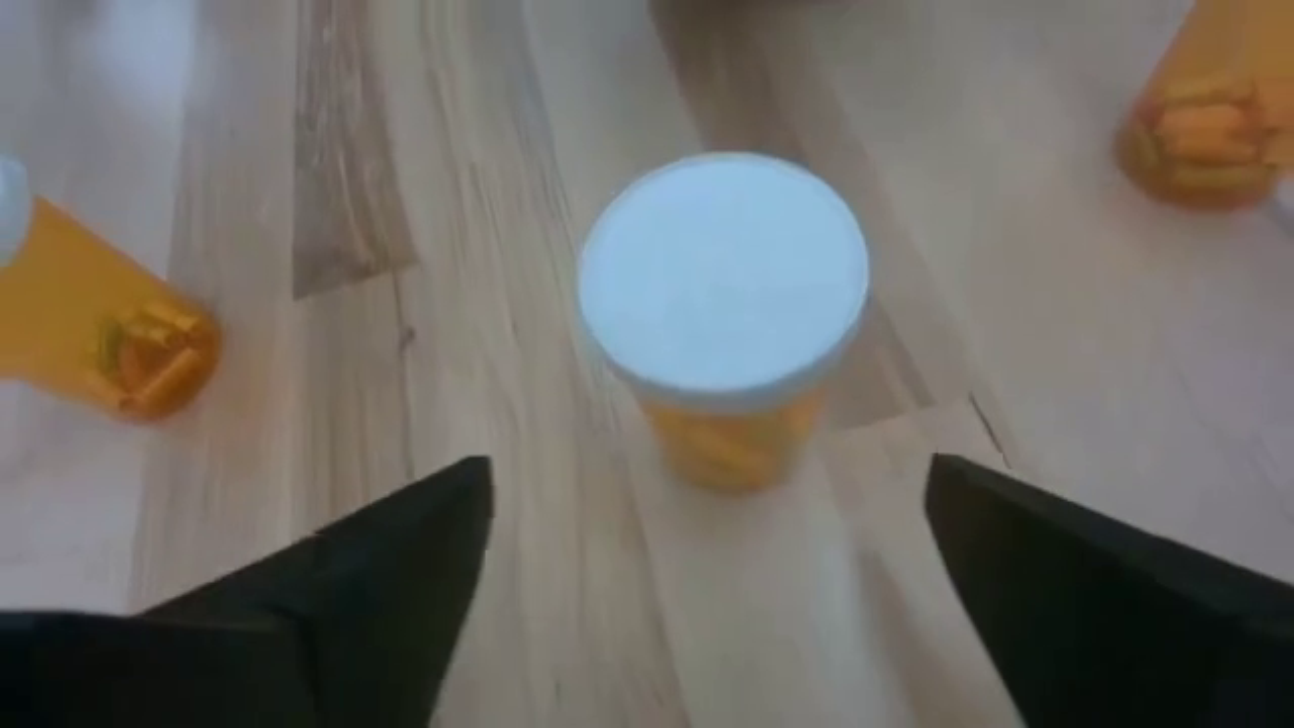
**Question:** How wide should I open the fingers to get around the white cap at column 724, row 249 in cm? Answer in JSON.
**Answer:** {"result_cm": 4.5}

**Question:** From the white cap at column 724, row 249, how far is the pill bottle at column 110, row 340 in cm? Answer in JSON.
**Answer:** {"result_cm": 16.2}

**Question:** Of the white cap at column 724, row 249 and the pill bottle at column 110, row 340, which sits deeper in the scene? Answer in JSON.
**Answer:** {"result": "pill bottle"}

